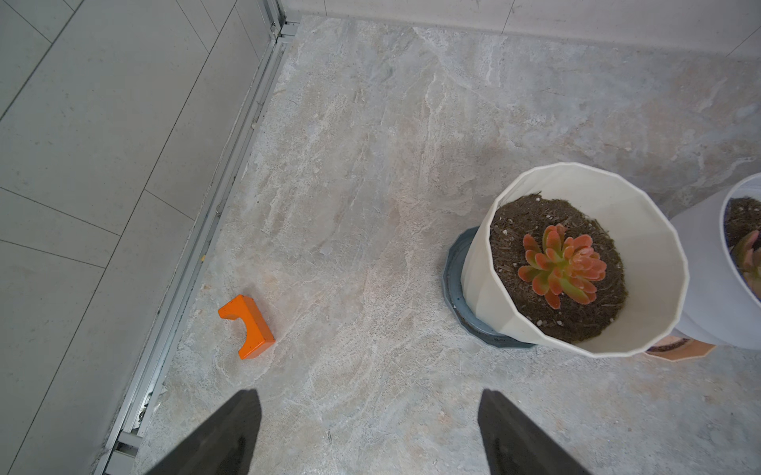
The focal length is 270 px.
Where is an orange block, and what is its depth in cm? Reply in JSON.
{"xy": [250, 323], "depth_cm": 28.6}
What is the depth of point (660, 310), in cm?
18.3
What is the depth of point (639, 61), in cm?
39.6
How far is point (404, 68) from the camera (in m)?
0.41
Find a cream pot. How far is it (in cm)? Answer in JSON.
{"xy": [642, 230], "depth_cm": 20.8}
